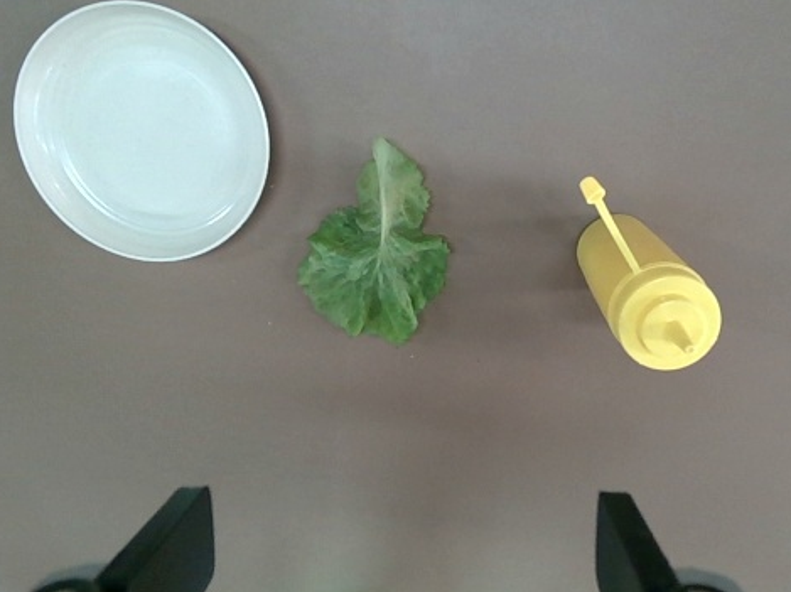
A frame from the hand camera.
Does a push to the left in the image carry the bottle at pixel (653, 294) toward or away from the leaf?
Toward.
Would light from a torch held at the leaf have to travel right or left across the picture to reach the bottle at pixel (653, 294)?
Right.
